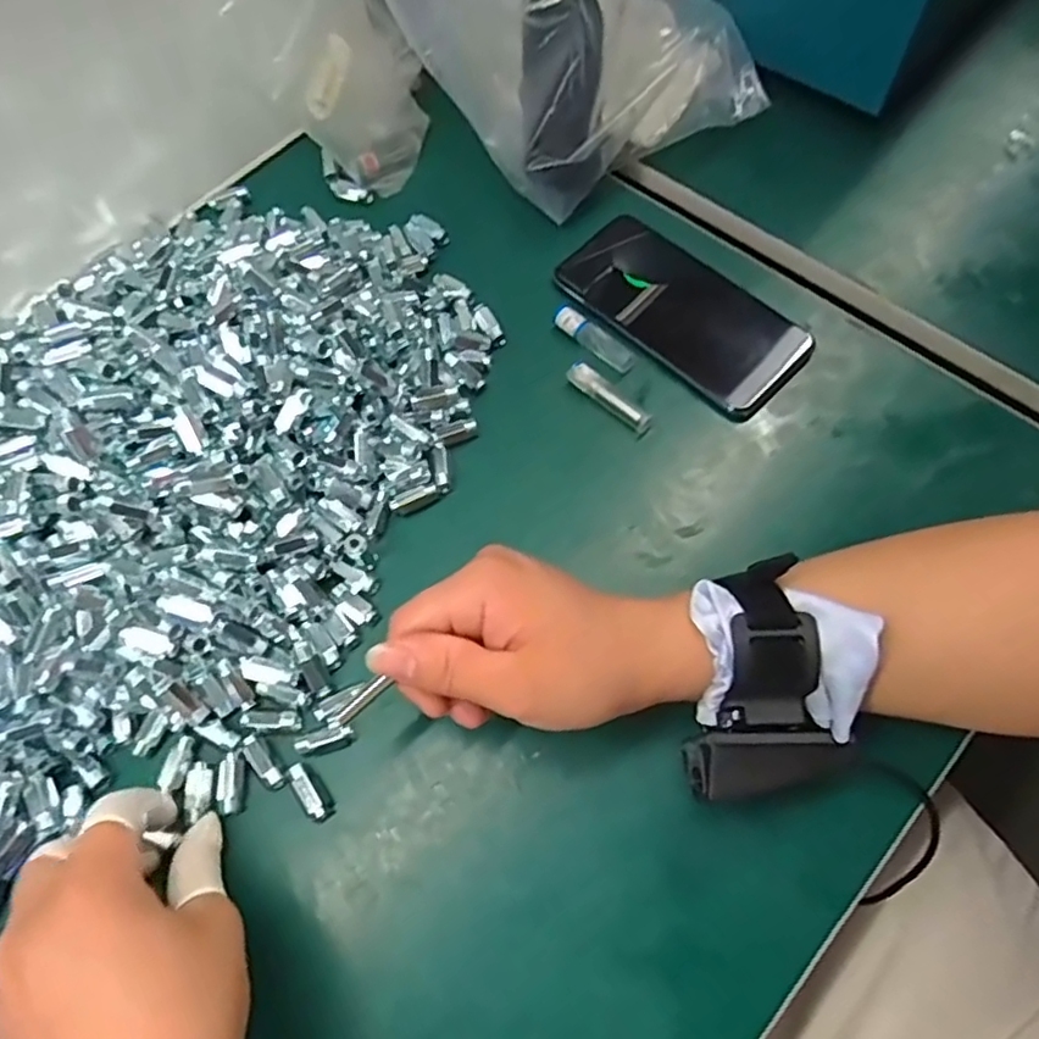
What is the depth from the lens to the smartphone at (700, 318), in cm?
44.3
